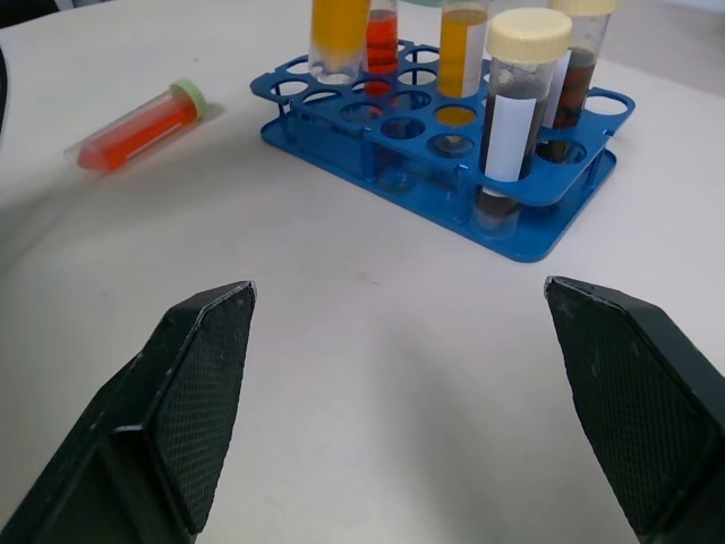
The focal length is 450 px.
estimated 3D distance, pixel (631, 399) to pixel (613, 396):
0.005 m.
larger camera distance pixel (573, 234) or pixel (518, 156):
Pixel (573, 234).
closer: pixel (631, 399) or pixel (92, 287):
Pixel (631, 399).
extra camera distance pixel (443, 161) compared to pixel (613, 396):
0.180 m.
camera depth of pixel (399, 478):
0.178 m.
